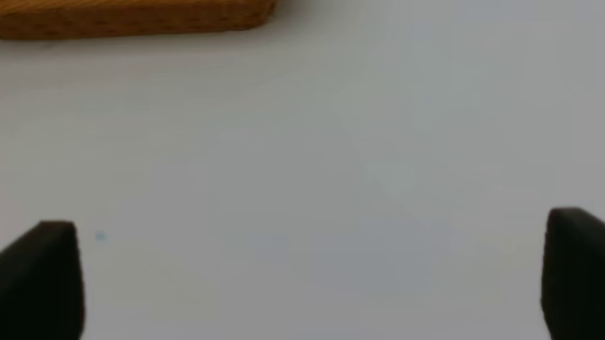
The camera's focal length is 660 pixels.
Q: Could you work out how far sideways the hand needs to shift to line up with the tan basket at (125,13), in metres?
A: 0.130 m left
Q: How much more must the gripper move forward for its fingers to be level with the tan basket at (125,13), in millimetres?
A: roughly 399 mm
